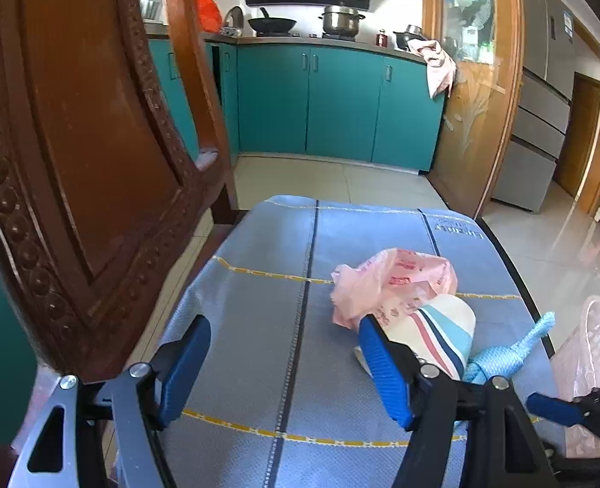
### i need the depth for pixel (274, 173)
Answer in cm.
Somewhere near 145.3 centimetres.

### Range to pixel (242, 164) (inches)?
Close to 60.5 inches.

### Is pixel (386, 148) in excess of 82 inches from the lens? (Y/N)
N

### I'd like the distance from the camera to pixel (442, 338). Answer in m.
Close to 0.168 metres.

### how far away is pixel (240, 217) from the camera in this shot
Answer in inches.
Looks like 13.9 inches.

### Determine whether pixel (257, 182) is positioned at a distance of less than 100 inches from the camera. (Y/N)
Y

